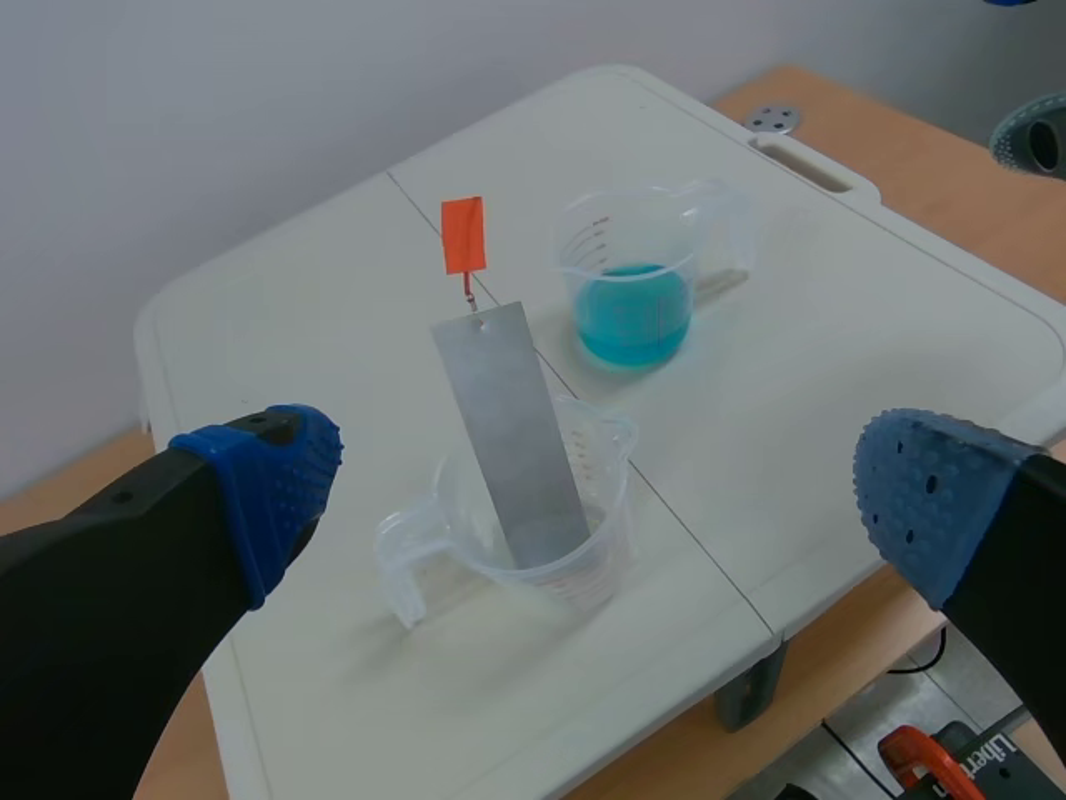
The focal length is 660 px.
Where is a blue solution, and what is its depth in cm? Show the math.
Pixel: (630, 320)
Endpoints: (579, 327), (690, 315)
Span in the image = √((690 - 579)² + (327 - 315)²) = 112 px
Actual span ≈ 7.3 cm
Depth = focal length × actual span / span in the image = 660 × 7.3 / 112 = 43.0 cm
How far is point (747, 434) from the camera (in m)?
0.398
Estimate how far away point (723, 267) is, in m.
0.482
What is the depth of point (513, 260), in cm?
53.6
